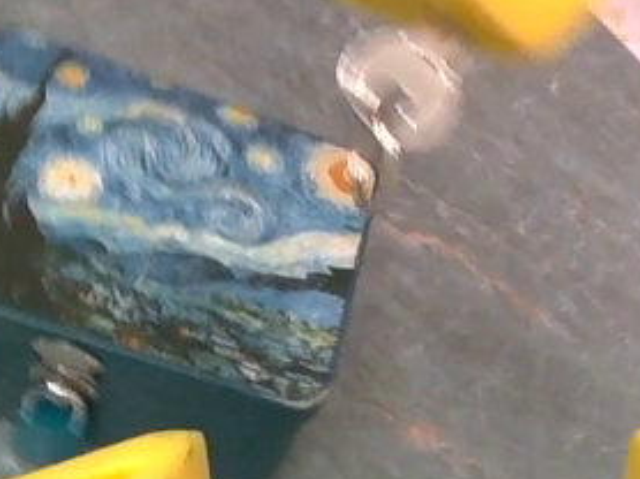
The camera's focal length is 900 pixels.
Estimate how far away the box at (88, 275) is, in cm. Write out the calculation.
Real size ≈ 15.0 cm
Edge pixels: (23, 454), (159, 84)
Size in the image = √((159 − 23)² + (454 − 84)²) = 394 px
Distance from the camera = focal length × real size ÷ size in the image = 900 × 15.0 ÷ 394 = 34.3 cm
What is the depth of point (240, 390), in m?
0.298
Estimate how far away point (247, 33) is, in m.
0.543
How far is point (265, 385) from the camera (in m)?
0.301
